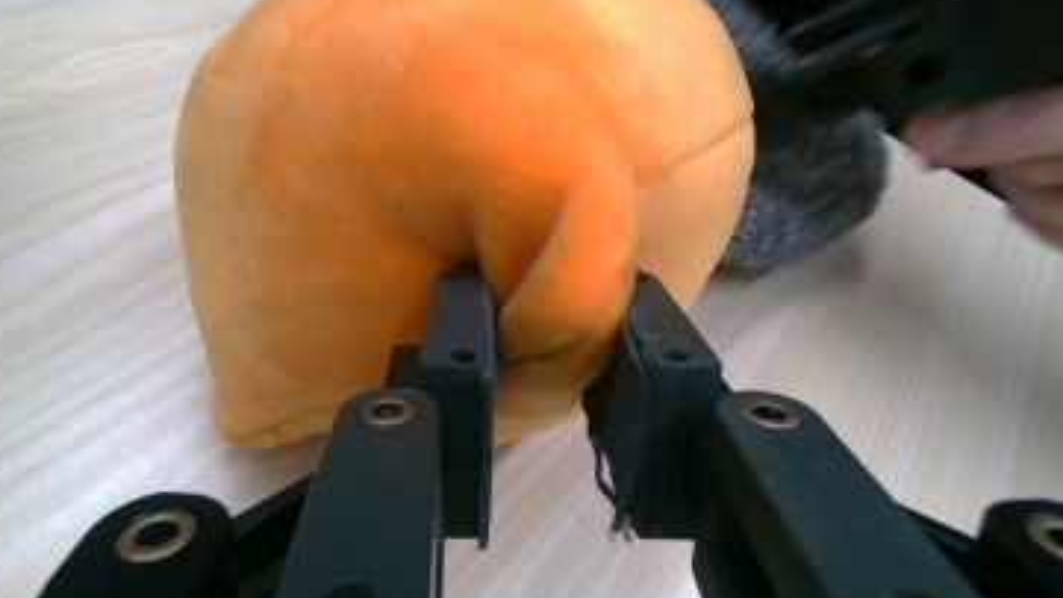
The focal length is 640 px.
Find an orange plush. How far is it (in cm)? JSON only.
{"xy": [469, 98], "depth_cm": 8.5}
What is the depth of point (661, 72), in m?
0.101
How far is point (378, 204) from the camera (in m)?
0.095
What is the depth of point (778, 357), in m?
0.219
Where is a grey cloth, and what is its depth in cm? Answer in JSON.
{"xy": [817, 178], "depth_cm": 21.6}
